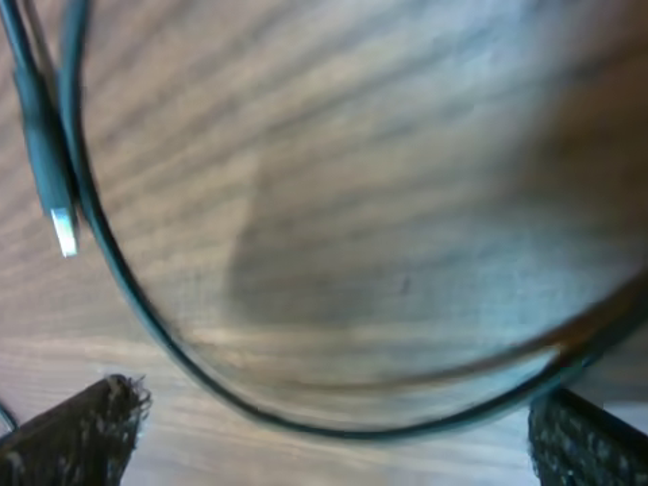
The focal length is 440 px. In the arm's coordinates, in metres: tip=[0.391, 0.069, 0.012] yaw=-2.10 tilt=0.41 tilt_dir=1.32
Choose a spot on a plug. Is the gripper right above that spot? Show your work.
Plug: at (47, 149)
Spot straight below the gripper: (370, 342)
Offset right in the picture ≈ -0.096 m
Offset up in the picture ≈ 0.038 m
Picture right, in the arm's axes = (cos(yaw), sin(yaw)) = (cos(-2.10), sin(-2.10)) = (-0.505, -0.863)
Picture up, in the arm's axes = (-sin(yaw), cos(yaw)) = (0.863, -0.505)
Move = offset right * picture right + offset up * picture up = -0.096 * (-0.505, -0.863) + 0.038 * (0.863, -0.505) = (0.081, 0.064) m
Goal = tip + move = (0.391, 0.069) + (0.081, 0.064) = (0.472, 0.133) m
Length of the move = sqrt(0.081^2 + 0.064^2) = 0.103 m
Lined up (within 0.02 m)? 0.103 >= 0.02, so no
